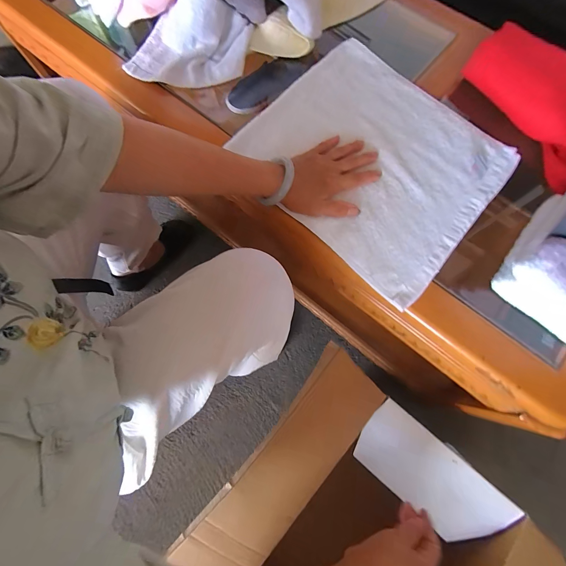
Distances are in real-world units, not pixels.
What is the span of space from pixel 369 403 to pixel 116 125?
49.4 centimetres

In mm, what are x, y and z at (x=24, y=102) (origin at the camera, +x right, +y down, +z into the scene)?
(-205, -143, 223)

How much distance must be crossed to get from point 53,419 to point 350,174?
1.395ft

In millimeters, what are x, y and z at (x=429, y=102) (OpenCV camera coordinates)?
(246, -302, 471)

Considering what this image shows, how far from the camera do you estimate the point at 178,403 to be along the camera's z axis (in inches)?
13.03

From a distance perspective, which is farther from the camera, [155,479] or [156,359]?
[155,479]

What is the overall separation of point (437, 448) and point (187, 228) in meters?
0.748

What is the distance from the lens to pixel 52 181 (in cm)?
27.0

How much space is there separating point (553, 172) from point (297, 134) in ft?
1.308

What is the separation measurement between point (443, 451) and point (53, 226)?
632 mm

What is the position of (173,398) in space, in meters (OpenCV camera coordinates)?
(-0.125, 0.133, 0.322)

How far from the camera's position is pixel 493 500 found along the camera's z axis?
43.3 centimetres

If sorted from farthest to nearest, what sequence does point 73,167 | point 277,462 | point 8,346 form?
point 277,462 → point 73,167 → point 8,346

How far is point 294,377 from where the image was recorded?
708 mm

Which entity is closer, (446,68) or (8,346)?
(8,346)

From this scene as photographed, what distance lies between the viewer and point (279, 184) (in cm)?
38.1

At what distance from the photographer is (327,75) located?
48.7cm

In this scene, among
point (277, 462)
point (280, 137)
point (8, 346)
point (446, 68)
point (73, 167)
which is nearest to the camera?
point (8, 346)

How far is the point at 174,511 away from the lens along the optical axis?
60.8 centimetres

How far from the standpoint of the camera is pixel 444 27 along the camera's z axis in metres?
0.538

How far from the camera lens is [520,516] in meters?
0.431

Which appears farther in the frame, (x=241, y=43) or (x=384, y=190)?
(x=241, y=43)
